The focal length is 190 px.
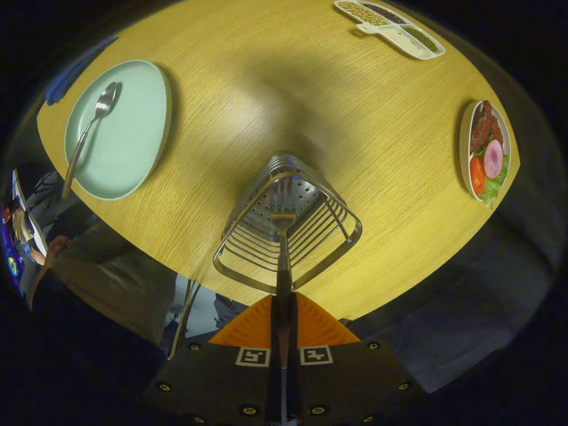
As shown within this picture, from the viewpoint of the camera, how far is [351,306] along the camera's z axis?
1.132ft

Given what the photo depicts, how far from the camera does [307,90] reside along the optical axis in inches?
5.99

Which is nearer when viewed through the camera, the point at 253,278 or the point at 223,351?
the point at 223,351

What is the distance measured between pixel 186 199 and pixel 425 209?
0.33 meters

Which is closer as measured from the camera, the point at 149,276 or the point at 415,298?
the point at 149,276

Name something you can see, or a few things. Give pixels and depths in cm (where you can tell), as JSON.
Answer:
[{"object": "worktop", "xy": [268, 106], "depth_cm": 16.0}, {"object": "spoon", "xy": [90, 126]}, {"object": "wire cutlery holder", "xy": [309, 194]}, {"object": "pale green plate", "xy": [130, 132]}]

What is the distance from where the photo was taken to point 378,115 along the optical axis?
0.540 feet

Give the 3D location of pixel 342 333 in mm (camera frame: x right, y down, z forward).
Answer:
(32, 76, 80)

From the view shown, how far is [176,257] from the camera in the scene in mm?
240

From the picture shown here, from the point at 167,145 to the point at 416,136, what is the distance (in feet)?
0.96

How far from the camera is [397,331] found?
49.0cm

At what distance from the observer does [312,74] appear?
0.14m

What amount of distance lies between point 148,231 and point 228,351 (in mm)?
229

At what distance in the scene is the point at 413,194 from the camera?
0.704ft

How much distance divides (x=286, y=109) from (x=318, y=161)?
0.07 meters

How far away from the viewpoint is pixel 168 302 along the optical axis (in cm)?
36.5

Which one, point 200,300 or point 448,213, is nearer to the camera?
point 448,213

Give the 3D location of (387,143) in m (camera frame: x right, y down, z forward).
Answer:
(0.119, -0.092, 0.181)
